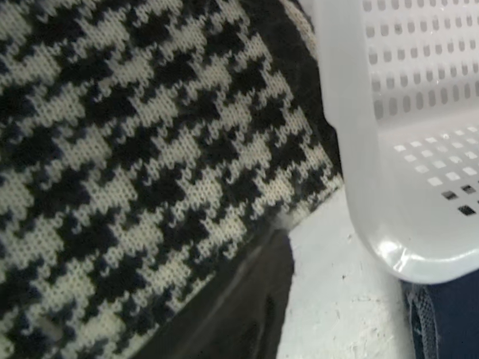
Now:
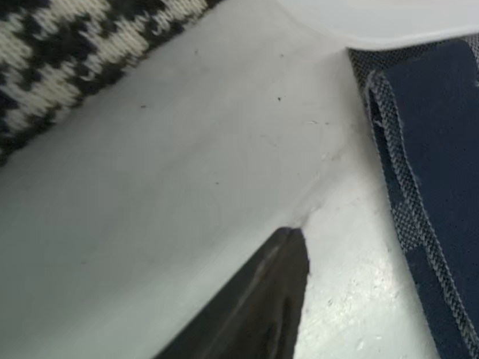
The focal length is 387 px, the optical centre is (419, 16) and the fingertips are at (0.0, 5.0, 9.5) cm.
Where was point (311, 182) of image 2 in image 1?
[358, 358]
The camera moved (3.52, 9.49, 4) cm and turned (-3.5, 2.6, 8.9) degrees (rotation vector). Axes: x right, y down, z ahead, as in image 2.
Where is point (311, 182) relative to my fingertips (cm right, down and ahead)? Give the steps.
Same point in image 1: (358, 358)
Lens distortion: small, but non-square pixels can throw off triangulation
Estimated depth ≈ 18.6 cm
Right of the camera ≈ -5.2 cm
Down from the camera ≈ 7.5 cm
From the fingertips = (right, down, depth) - fingertips = (-5.2, 7.5, 18.6) - (0.0, 5.0, 9.5) = (-5.2, 2.5, 9.1) cm
Would closing now pinch that exact spot? no
